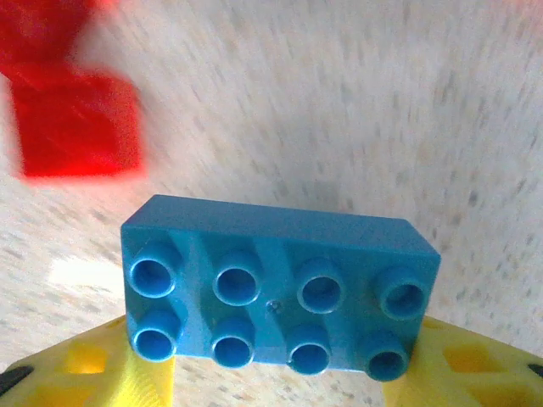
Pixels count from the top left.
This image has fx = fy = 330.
Q1. Need the blue lego at <238, 284>'s length. (in mm)
A1. Approx. 61 mm

Q2. would the blue lego at <238, 284> be more than 58 mm across
(Y/N)
A2. N

Q3. Depth-wise, which is further back, the blue lego at <238, 284> or the red lego at <76, 114>?
A3. The red lego

